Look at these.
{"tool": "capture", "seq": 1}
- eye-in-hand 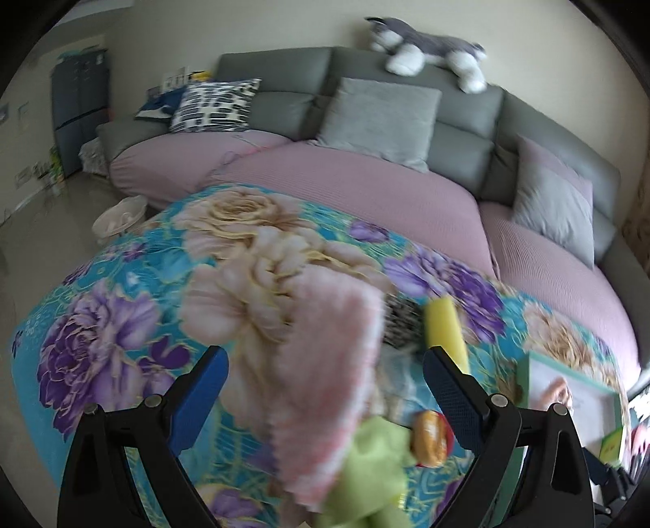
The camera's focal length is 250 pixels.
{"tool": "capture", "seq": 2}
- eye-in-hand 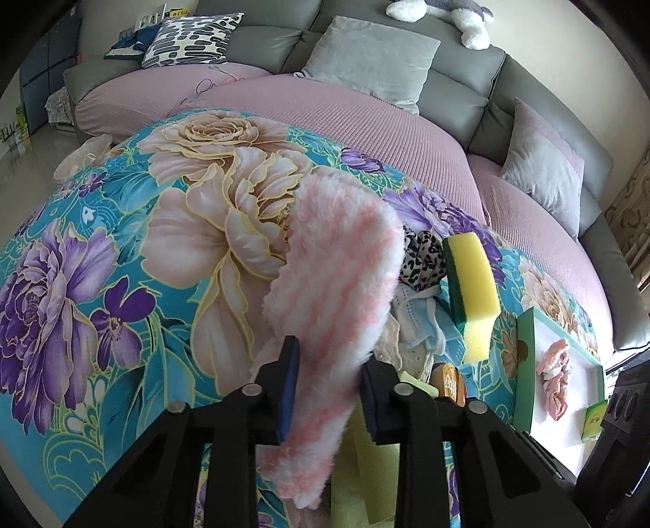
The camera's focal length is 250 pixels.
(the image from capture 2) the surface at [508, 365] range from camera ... 20.6 centimeters
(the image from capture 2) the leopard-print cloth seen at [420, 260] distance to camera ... 16.6 centimeters
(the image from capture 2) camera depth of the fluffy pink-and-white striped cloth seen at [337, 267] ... 12.2 centimeters
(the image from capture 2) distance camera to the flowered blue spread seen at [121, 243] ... 17.4 centimeters
